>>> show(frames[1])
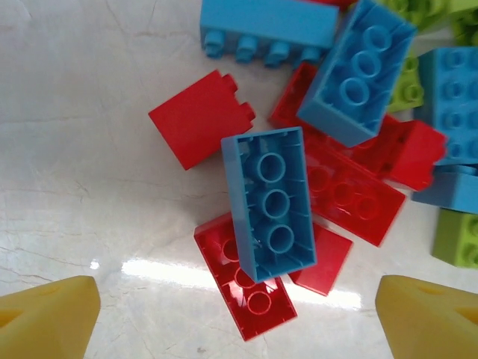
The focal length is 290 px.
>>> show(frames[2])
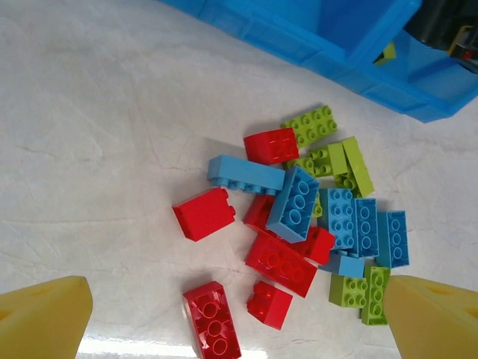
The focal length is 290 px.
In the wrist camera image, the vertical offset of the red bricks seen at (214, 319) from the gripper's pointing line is 14.0 centimetres down.
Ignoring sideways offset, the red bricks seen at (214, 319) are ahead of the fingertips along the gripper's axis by 10.1 centimetres.
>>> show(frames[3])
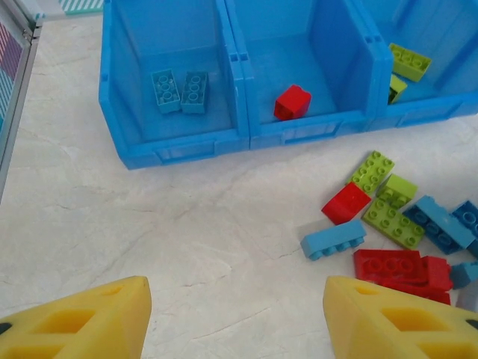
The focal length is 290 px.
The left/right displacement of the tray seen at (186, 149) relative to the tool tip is 5.7 centimetres left.
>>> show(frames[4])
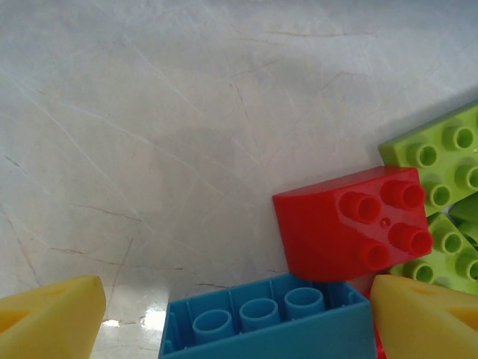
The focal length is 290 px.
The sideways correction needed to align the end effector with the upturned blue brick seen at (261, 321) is 0.7 centimetres right.
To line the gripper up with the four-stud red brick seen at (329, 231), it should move 3.1 centimetres right and 1.4 centimetres up.
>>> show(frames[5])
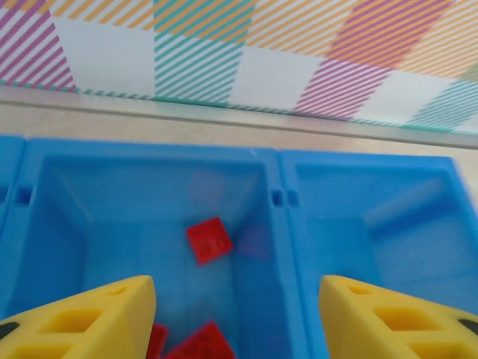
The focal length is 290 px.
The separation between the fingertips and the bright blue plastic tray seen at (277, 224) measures 8.9 centimetres.
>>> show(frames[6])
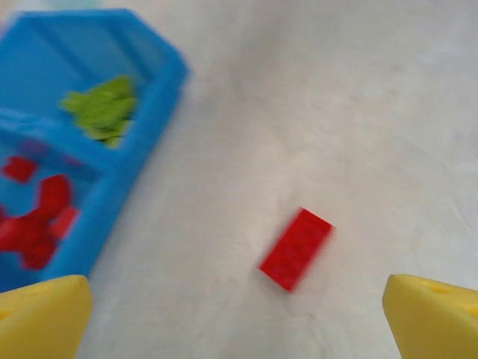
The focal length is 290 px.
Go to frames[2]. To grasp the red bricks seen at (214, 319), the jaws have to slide left.
